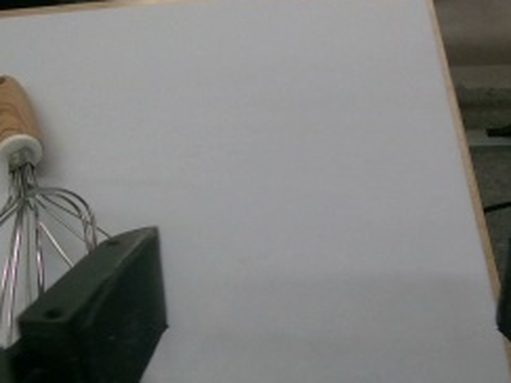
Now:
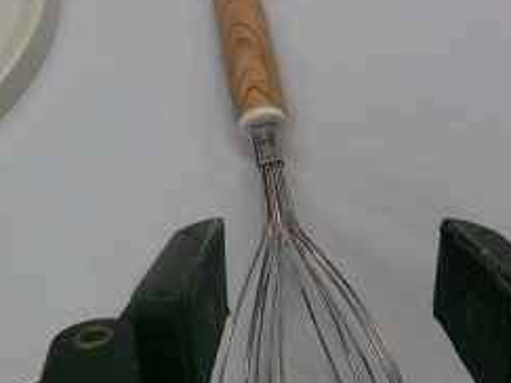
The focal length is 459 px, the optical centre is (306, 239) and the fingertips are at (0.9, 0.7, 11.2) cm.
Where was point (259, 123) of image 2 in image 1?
[14, 150]
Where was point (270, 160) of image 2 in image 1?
[19, 165]
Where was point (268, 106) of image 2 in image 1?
[18, 135]
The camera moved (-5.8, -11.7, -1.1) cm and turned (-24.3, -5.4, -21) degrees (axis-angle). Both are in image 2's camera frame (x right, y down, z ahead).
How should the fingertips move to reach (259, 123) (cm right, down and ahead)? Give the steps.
In image 1: (14, 150)
Lens distortion: small
Corrected for the turn = (14, 150) rotated by (24.3, 5.4, 21) degrees = (106, -191)
Shift in y = -191 - 123 = -314 px
Pixels from centre = -191 - 239 = -430 px
Depth = (focal length * move down - pixels from centre * move ahead) / shift = (459 * (-11.7) - (-430) * (-1.1)) / (-314) = (-5370.3 - 473) / (-314) = -5843.3 / (-314) = 18.6 cm
Right of the camera = (x - centre x) * depth / focal length = (259 - 306) * 18.6 / 459 = -1.9 cm
Down from the camera = (y - centre y) * depth / focal length = (123 - 239) * 18.6 / 459 = -4.7 cm
From the fingertips = (right, down, depth) - fingertips = (-1.9, -4.7, 18.6) - (0.9, 0.7, 11.2) = (-2.8, -5.4, 7.4) cm
Would closing now pinch that exact spot? no
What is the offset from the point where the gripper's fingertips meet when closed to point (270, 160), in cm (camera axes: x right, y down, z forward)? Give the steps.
In image 1: (19, 165)
Lens distortion: small
Corrected for the turn = (19, 165) rotated by (24.3, 5.4, 21) degrees = (109, -167)
Shift in y = -167 - 160 = -327 px
Pixels from centre = -167 - 239 = -406 px
Depth = (focal length * move down - pixels from centre * move ahead) / shift = (459 * (-11.7) - (-406) * (-1.1)) / (-327) = (-5370.3 - 446.6) / (-327) = -5816.9 / (-327) = 17.8 cm
Right of the camera = (x - centre x) * depth / focal length = (270 - 306) * 17.8 / 459 = -1.4 cm
Down from the camera = (y - centre y) * depth / focal length = (160 - 239) * 17.8 / 459 = -3.1 cm
From the fingertips = (right, down, depth) - fingertips = (-1.4, -3.1, 17.8) - (0.9, 0.7, 11.2) = (-2.3, -3.8, 6.6) cm
Would closing now pinch that exact spot? no
